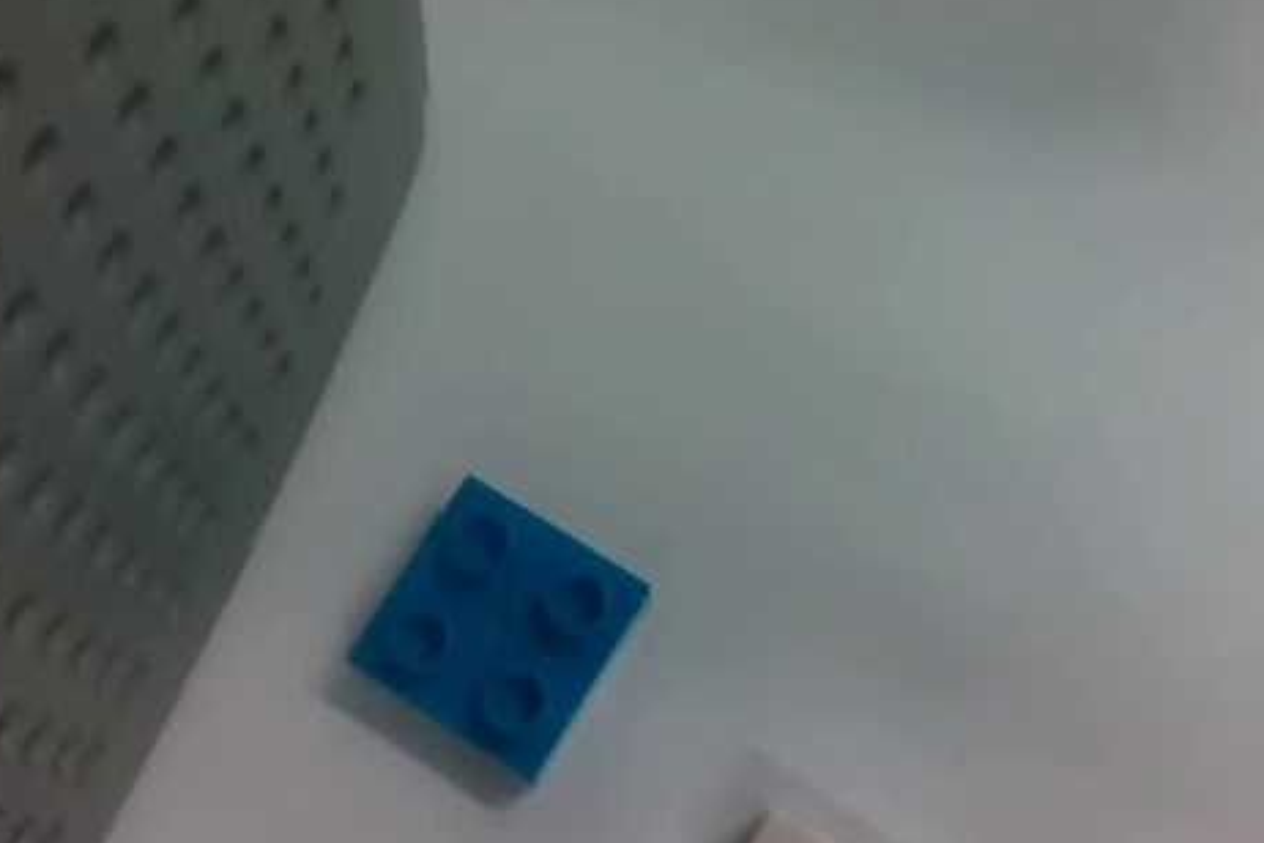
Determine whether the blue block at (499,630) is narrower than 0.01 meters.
nope

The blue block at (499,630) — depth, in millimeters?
It's about 230 millimeters away.

